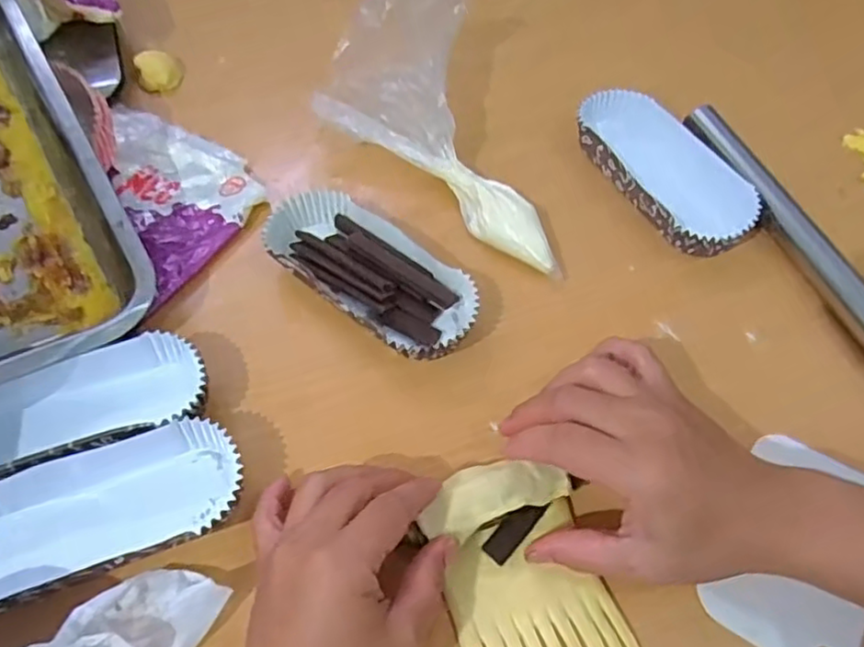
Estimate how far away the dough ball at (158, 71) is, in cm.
52.8
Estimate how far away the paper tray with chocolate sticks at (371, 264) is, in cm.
41.4
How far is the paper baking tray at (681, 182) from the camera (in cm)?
45.2
